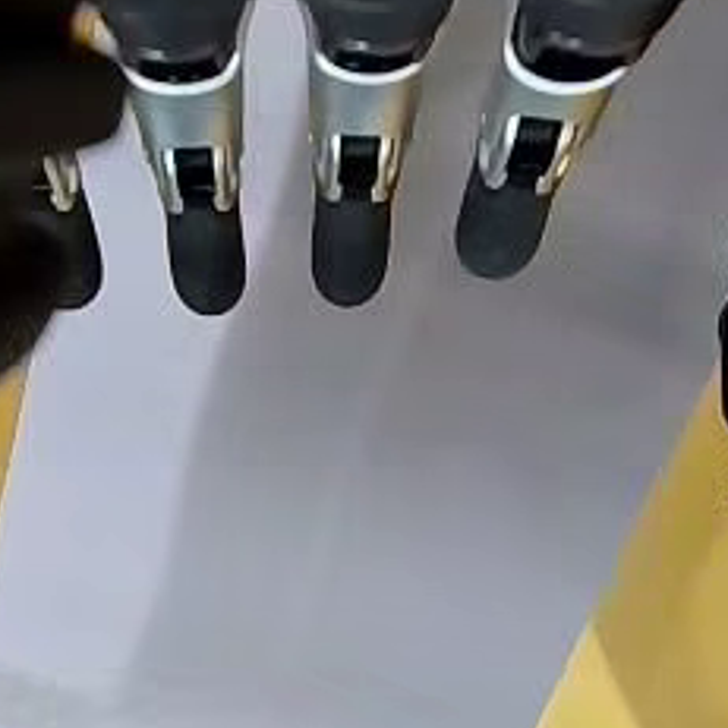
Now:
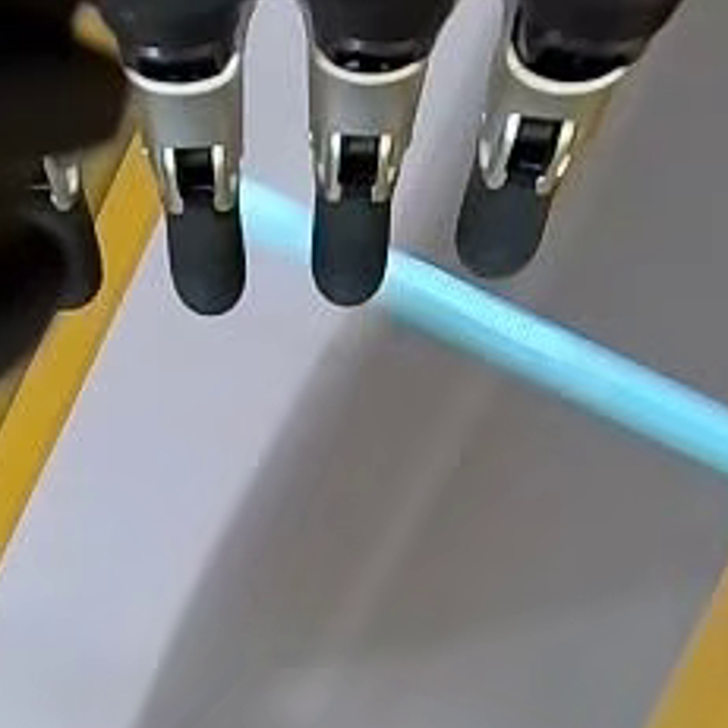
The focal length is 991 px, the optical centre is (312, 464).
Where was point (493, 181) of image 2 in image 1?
on the gripper
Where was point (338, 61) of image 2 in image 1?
on the gripper
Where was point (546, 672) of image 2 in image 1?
out of view
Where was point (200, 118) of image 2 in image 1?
on the gripper
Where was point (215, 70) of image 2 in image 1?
on the gripper
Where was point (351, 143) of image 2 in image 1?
on the gripper
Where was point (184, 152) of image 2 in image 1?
on the gripper
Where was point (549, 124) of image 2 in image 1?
on the gripper
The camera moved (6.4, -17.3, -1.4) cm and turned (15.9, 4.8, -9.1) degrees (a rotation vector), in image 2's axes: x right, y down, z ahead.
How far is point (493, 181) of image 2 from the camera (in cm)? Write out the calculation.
Match in image 1: it moves with the camera, so can't triangulate
Estimated depth ≈ 15.9 cm
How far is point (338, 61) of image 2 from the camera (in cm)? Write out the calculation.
Match in image 1: it moves with the camera, so can't triangulate
Estimated depth ≈ 14.6 cm
